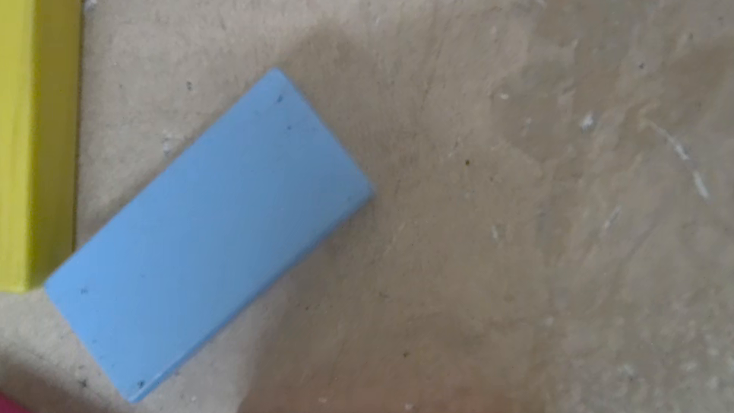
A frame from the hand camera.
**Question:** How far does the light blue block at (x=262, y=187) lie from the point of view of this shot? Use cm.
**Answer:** Estimated at 9.5 cm.

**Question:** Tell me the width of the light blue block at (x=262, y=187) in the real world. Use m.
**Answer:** Close to 0.028 m.

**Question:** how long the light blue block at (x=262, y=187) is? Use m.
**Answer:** It's about 0.061 m long.

